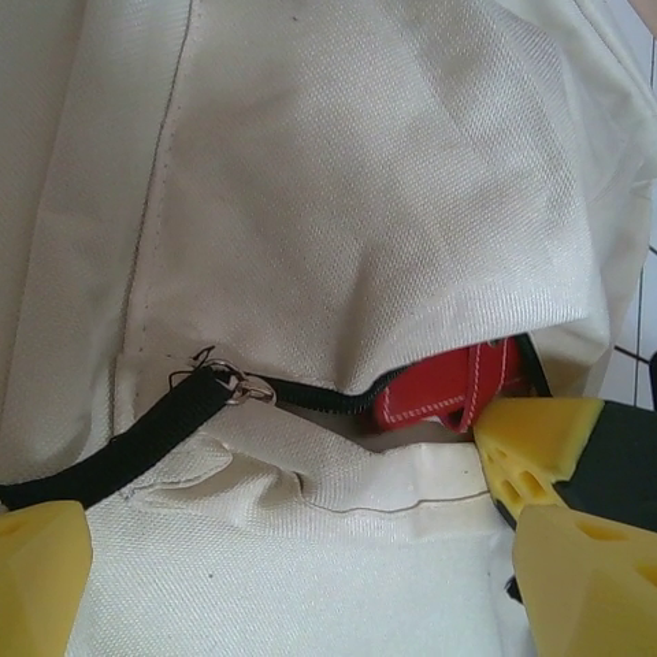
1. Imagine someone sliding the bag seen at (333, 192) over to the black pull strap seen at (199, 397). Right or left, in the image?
Left
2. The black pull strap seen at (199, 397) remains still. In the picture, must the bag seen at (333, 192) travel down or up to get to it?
Down
